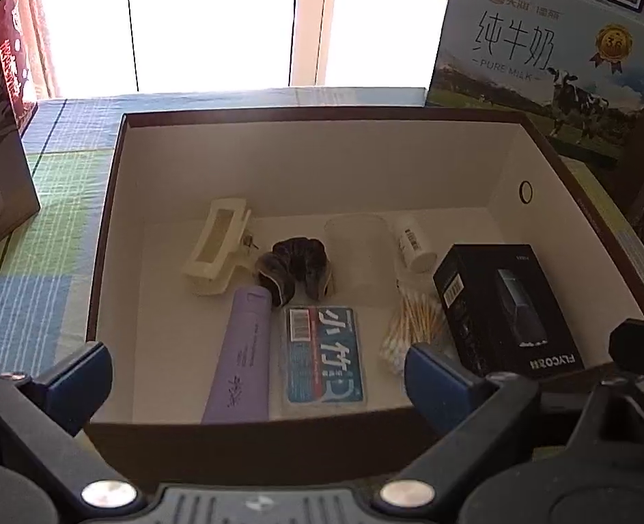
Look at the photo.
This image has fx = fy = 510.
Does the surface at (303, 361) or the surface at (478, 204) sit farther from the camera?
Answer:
The surface at (478, 204)
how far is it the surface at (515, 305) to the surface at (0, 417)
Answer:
35.3 cm
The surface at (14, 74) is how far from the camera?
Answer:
44.1 cm
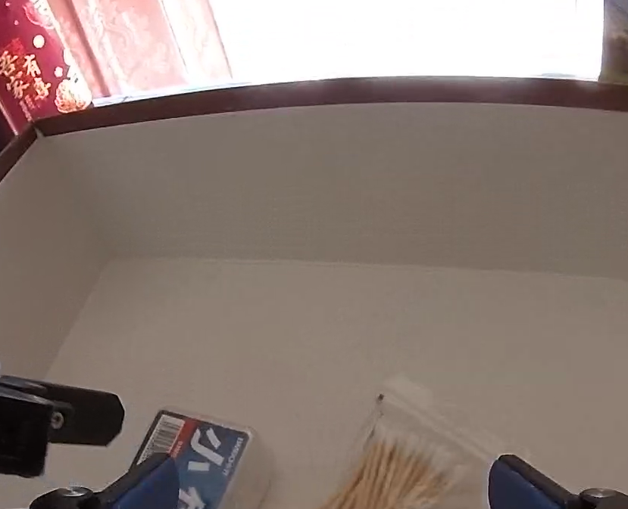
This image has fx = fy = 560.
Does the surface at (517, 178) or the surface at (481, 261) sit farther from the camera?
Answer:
The surface at (481, 261)
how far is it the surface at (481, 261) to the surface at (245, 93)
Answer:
14.9 cm
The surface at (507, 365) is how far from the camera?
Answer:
25.5 cm
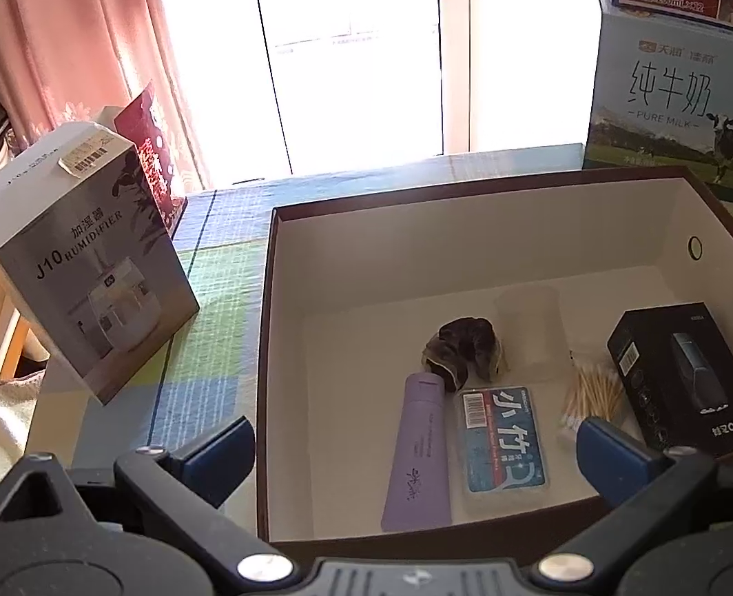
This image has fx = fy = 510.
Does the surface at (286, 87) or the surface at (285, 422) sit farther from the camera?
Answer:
The surface at (286, 87)
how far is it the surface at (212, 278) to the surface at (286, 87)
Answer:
124.7 cm
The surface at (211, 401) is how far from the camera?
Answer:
40.5 cm
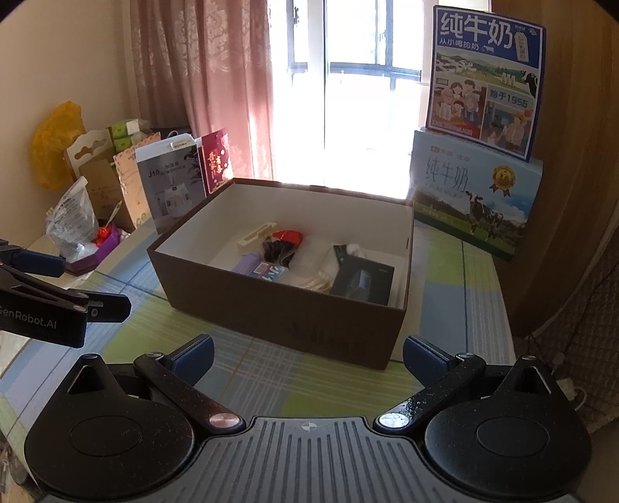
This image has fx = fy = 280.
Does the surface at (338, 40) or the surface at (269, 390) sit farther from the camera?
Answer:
The surface at (338, 40)
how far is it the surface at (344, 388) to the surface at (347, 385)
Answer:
0.6 cm
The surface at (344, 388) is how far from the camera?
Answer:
33.5 cm
